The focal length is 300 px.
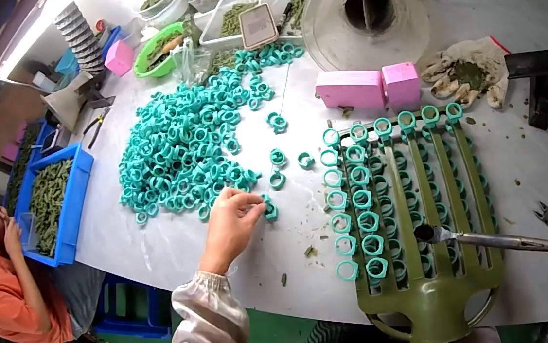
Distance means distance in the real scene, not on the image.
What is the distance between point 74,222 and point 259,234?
628mm

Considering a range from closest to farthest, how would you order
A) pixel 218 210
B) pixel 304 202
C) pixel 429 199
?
pixel 429 199 < pixel 218 210 < pixel 304 202

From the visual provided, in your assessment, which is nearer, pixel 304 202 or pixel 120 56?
pixel 304 202

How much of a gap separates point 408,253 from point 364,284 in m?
0.07

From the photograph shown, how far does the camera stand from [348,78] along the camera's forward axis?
0.47 m

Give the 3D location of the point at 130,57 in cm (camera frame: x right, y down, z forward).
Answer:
(-54.7, -43.1, 98.0)

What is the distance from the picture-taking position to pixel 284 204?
504 mm

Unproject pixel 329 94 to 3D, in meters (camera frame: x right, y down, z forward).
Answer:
(0.093, -0.135, 0.505)

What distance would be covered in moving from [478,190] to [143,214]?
0.65m

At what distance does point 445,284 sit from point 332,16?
470mm

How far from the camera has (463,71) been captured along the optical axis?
1.445 ft

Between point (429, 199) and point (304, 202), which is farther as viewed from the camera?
point (304, 202)

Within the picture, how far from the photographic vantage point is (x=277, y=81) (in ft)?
2.05

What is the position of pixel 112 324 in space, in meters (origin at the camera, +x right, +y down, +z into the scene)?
(-0.784, 0.683, 1.123)

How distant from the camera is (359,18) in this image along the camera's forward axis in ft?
1.77

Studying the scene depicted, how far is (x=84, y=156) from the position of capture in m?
0.80

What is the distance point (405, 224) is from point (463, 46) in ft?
1.24

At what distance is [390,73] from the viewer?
16.94 inches

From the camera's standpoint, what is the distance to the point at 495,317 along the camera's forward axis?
282 millimetres

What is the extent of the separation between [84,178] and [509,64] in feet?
3.55

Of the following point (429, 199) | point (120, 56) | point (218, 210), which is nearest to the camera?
point (429, 199)

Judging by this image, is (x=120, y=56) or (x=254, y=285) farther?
(x=120, y=56)

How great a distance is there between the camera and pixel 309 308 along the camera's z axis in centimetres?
40.6
